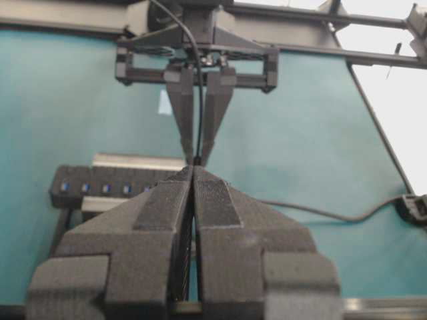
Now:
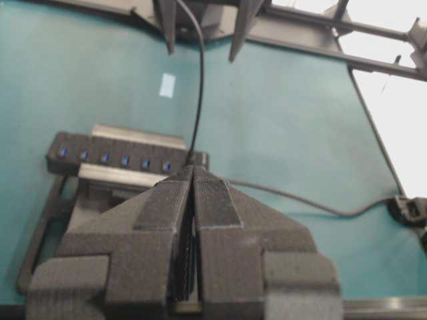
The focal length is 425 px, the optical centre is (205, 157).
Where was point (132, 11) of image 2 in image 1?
[125, 29]
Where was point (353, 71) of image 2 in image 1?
[353, 66]
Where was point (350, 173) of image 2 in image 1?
[355, 175]
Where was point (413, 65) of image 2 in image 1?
[414, 54]
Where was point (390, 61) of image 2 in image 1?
[390, 52]
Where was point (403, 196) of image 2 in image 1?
[411, 194]
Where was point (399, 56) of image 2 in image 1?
[400, 44]
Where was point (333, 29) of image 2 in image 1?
[329, 23]
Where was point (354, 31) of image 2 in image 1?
[351, 23]
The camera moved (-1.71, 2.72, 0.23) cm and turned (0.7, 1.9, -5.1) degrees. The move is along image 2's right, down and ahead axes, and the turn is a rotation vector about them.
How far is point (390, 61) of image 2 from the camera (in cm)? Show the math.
Match in image 1: (390, 52)
Lens distortion: small
With the camera's turn undone = (390, 52) rotated by (-0.7, -1.9, 5.1) degrees = (381, 75)
Shift in y = 75 − 61 = 14 px
Pixels from centre = 75 − 157 = -82 px
Depth = (focal length × move down − pixels from centre × move ahead) / shift = (425 × 2.72 − (-82) × 0.23) / 14 = (1156 − (-18.86)) / 14 = 1174.86 / 14 = 83.9 cm
